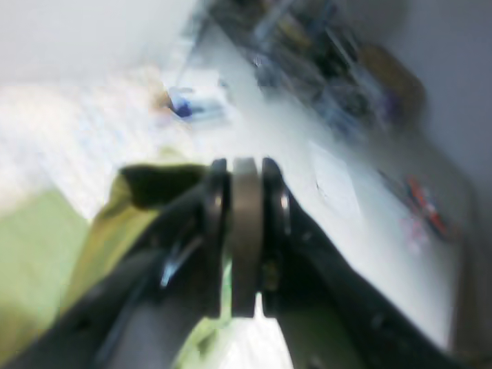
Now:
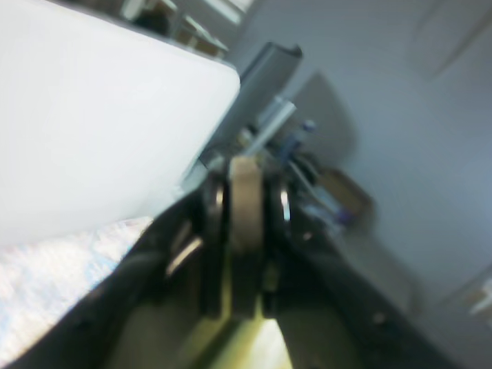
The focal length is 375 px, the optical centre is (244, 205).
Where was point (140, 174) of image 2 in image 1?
out of view
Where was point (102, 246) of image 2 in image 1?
[93, 98]
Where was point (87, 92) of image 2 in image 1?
out of view
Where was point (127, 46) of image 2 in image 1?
out of view
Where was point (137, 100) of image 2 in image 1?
out of view
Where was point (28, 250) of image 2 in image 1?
out of view
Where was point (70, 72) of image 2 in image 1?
out of view
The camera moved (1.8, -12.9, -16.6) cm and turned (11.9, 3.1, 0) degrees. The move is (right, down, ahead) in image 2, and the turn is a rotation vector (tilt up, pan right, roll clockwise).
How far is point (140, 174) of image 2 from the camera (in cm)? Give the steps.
In image 1: out of view, so can't triangulate
Depth by eye ~ 78.4 cm
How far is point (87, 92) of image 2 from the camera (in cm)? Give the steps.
In image 1: out of view, so can't triangulate
Depth by eye ~ 53.1 cm
